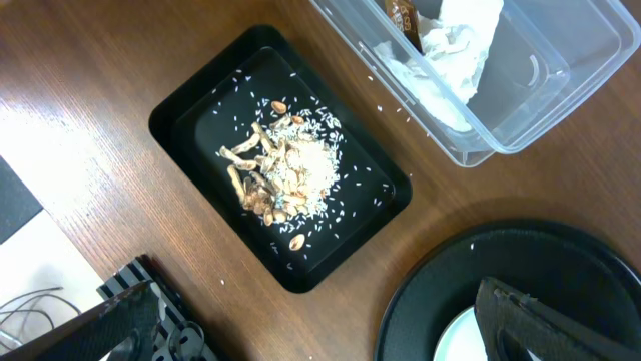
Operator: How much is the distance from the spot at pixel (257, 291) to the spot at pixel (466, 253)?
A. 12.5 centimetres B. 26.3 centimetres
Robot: B
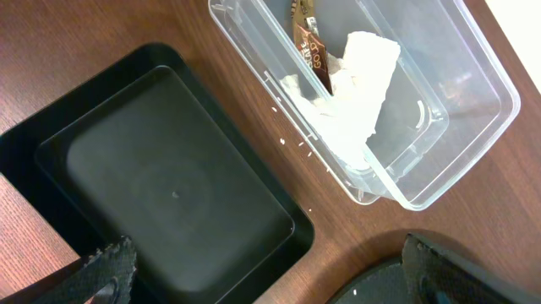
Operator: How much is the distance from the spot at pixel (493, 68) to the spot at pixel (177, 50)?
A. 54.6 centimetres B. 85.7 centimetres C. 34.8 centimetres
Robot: C
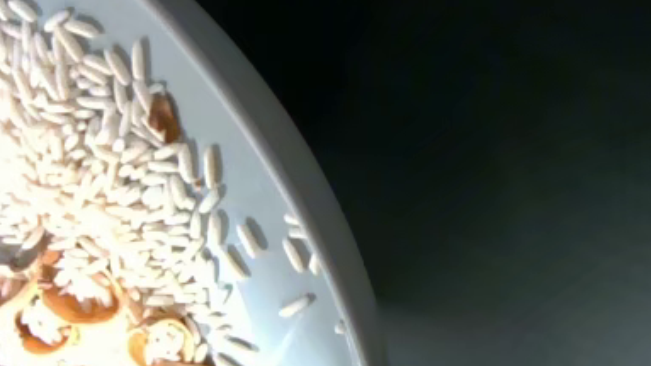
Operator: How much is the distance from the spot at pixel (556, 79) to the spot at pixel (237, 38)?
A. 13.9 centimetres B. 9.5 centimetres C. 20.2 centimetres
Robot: B
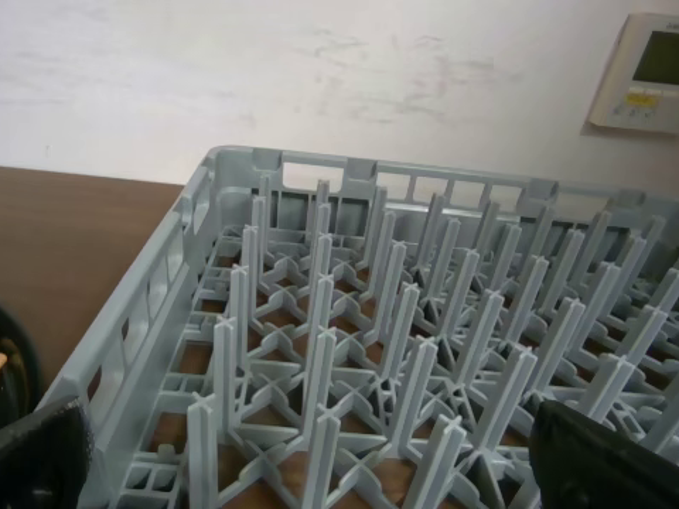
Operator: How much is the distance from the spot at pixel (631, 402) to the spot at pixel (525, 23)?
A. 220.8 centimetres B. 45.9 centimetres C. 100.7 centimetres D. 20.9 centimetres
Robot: B
